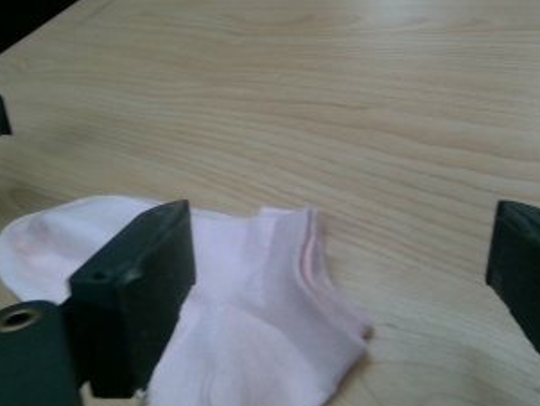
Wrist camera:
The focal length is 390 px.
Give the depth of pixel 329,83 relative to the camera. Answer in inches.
9.5 inches.
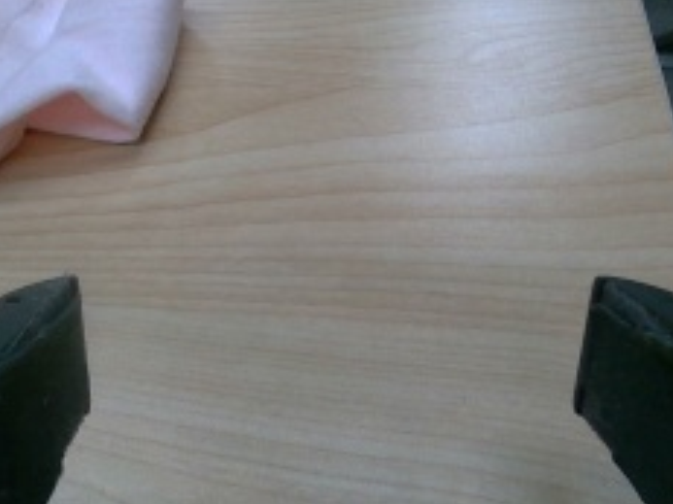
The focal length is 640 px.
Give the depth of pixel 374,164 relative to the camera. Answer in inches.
6.8 inches.
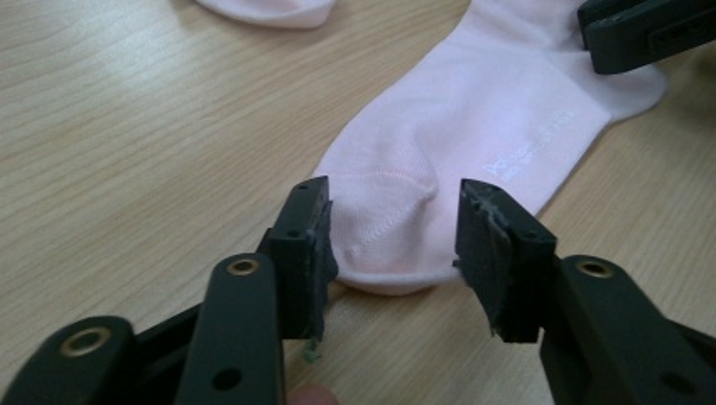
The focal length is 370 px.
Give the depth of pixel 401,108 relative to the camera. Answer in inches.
5.3 inches.
